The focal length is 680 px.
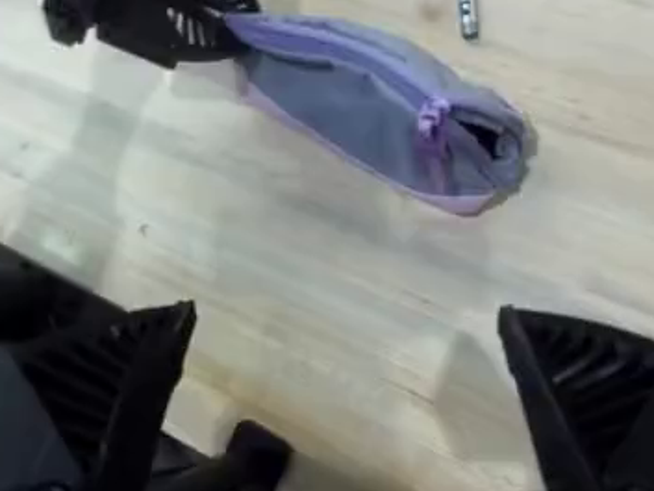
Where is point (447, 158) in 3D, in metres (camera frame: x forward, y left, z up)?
(0.406, -0.072, 0.052)

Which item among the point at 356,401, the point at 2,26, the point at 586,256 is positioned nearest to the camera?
the point at 586,256

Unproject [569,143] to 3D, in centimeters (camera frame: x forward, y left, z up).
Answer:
(44.1, -15.8, 6.7)

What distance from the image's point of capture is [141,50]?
0.438 m

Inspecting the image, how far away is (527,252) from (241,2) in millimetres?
252

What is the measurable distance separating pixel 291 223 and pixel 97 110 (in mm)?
212

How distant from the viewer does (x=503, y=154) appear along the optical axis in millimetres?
418

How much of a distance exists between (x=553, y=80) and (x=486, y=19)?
0.212ft

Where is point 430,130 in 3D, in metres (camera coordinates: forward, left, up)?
(0.381, -0.058, 0.065)

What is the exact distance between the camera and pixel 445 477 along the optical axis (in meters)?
0.451

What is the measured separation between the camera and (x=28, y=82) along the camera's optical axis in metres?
0.619

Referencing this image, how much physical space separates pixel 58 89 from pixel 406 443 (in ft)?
1.393

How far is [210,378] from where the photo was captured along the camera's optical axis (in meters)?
0.524

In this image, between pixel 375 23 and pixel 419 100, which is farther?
pixel 375 23

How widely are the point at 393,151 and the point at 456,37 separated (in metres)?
0.105

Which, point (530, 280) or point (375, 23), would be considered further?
point (375, 23)

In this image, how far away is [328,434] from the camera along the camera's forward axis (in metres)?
0.485

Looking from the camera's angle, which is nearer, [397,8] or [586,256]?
[586,256]

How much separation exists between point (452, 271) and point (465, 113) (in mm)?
123

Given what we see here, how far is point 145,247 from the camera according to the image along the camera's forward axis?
55.7cm

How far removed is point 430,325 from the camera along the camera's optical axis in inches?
18.27

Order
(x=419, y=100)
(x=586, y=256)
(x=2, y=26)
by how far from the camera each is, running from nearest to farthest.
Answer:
(x=419, y=100) → (x=586, y=256) → (x=2, y=26)

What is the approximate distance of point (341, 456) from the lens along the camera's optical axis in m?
0.480
